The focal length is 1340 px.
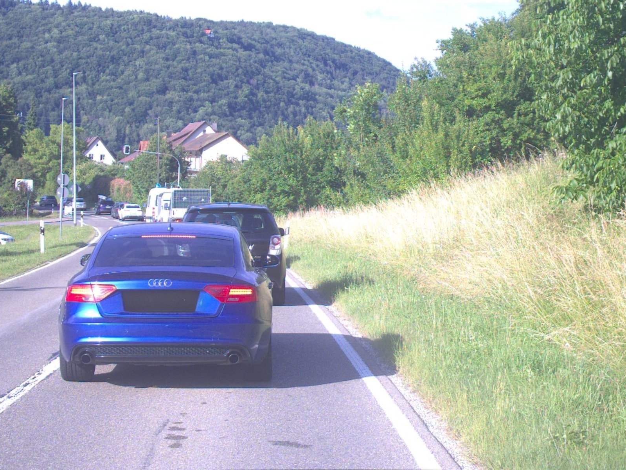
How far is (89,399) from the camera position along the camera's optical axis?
10.6 metres

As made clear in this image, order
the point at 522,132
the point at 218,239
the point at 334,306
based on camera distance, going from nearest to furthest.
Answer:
the point at 218,239 → the point at 334,306 → the point at 522,132

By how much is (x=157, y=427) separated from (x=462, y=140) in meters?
36.3

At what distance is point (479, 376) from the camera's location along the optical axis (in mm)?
10936

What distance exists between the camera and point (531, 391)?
33.0 ft

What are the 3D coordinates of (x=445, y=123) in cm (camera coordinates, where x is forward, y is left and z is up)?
(4516, -447, 373)

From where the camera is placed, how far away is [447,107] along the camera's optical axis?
5405 cm

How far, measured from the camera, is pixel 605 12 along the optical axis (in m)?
20.6

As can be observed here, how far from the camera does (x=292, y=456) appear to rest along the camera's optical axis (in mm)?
8322

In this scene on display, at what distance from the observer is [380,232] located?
119 ft

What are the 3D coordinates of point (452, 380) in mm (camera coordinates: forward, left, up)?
(11042, -1149, -1188)

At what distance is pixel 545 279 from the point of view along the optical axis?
1531 cm

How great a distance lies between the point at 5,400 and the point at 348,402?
271 centimetres

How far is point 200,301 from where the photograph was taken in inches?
423

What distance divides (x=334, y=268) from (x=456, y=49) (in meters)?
30.2

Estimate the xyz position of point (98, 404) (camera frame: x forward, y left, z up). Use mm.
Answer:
(10468, 1674, -1307)

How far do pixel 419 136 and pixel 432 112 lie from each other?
5.13 meters

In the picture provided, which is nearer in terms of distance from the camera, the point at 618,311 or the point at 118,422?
the point at 118,422

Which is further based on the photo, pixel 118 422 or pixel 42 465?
pixel 118 422

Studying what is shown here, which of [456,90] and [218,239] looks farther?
[456,90]

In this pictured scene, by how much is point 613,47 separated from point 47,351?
11.3 m

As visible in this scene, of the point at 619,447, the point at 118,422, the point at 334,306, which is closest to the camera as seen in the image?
the point at 619,447

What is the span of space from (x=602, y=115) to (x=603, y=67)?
987 mm
